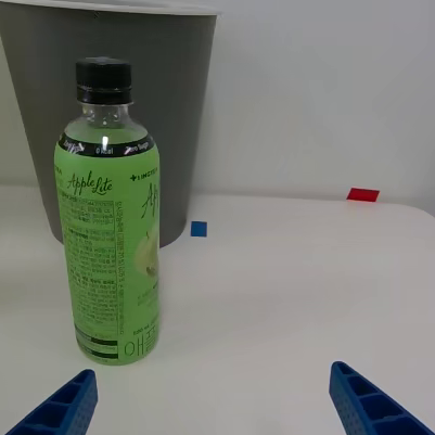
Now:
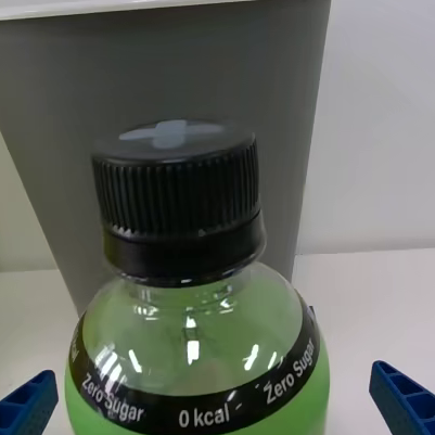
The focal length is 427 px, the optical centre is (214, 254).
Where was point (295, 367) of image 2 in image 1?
[138, 145]
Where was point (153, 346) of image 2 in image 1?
[90, 129]
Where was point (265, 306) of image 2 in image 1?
[131, 125]
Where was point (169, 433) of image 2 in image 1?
[92, 155]
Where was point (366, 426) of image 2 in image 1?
[222, 282]
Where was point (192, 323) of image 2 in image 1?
[104, 123]
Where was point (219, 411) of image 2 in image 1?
[109, 150]
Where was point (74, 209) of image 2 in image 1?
[56, 119]
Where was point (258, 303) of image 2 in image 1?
[129, 124]
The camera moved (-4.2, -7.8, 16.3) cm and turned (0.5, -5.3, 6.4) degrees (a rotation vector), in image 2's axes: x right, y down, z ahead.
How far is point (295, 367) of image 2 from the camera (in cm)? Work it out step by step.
Match in image 1: (138, 145)
Lens distortion: small
With the camera's turn undone = (138, 145) rotated by (-0.5, 5.3, -6.4) degrees = (167, 157)
Parallax in y = 157 − 367 = -210 px
Pixels from centre = 157 − 254 = -97 px
Depth = (focal length × move down − pixels from centre × move ahead) / parallax = (427 × (-7.8) − (-97) × 16.3) / (-210) = (-3330.6 − (-1581.1)) / (-210) = -1749.5 / (-210) = 8.3 cm
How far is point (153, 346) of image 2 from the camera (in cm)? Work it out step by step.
Match in image 1: (90, 129)
Lens distortion: small
With the camera's turn undone = (90, 129) rotated by (-0.5, 5.3, -6.4) degrees = (119, 148)
Parallax in y = 148 − 346 = -198 px
Pixels from centre = 148 − 254 = -106 px
Depth = (focal length × move down − pixels from centre × move ahead) / parallax = (427 × (-7.8) − (-106) × 16.3) / (-198) = (-3330.6 − (-1727.8)) / (-198) = -1602.8 / (-198) = 8.1 cm
